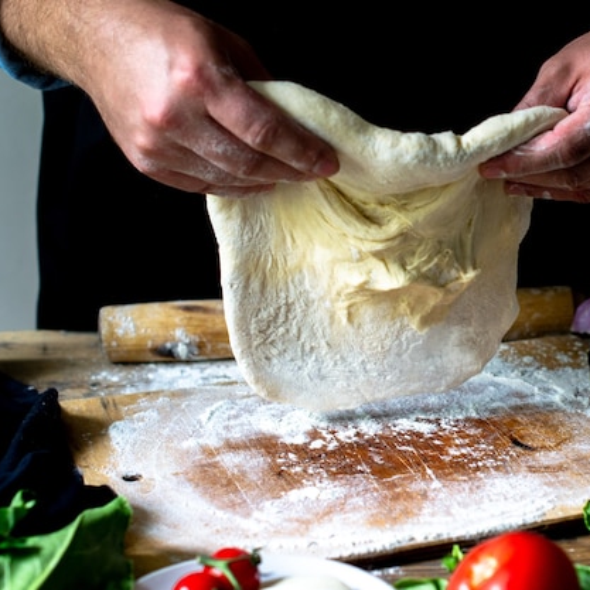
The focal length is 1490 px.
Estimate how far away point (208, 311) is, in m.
0.951
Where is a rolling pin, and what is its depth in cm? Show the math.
Position in the image: (212, 334)
Endpoints: (102, 334), (573, 313)
Span in pixels = √((573 - 102)² + (334 - 313)²) = 471 px
True span ≈ 29.9 cm
Depth = focal length × true span / span in pixels = 1490 × 29.9 / 471 = 94.6 cm
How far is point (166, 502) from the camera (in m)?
0.753
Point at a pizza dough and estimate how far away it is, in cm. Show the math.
Position in the image: (374, 261)
Endpoints: (241, 365), (563, 111)
Span in pixels = √((563 - 241)² + (365 - 111)²) = 410 px
True span ≈ 22.6 cm
Depth = focal length × true span / span in pixels = 1490 × 22.6 / 410 = 82.1 cm
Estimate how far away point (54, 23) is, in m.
0.780
